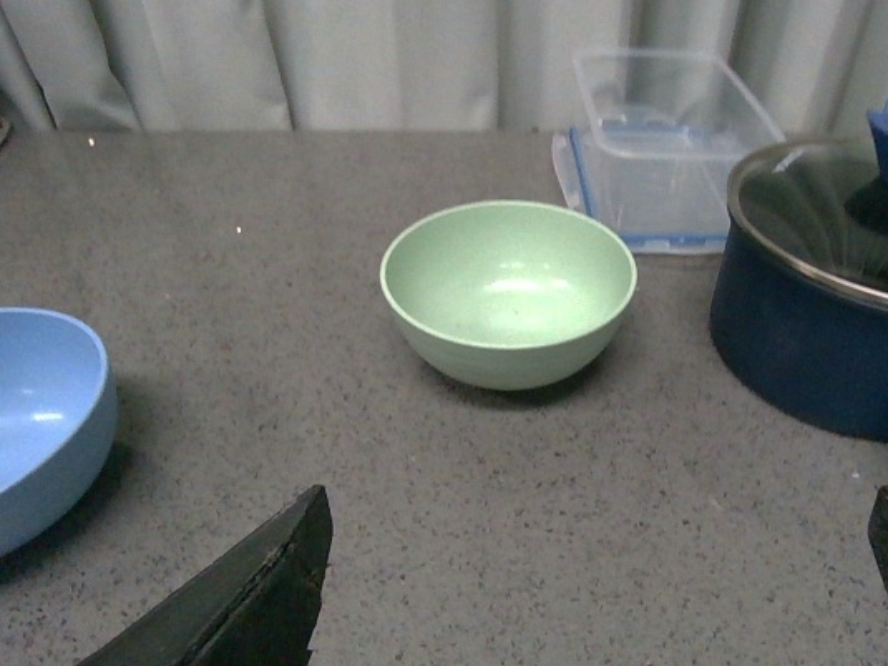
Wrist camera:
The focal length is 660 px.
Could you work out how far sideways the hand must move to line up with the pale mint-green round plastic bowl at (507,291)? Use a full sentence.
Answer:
Seen from the wrist camera, the pale mint-green round plastic bowl at (507,291) is offset from the fingertips by 2.4 cm to the left.
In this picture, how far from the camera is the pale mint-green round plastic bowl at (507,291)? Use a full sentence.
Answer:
Seen from the camera, the pale mint-green round plastic bowl at (507,291) lies at a depth of 40.7 cm.
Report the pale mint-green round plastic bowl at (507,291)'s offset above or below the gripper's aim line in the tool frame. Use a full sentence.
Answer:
The up/down move of the end effector in its own frame that lines it up with the pale mint-green round plastic bowl at (507,291) is 10.1 cm down.
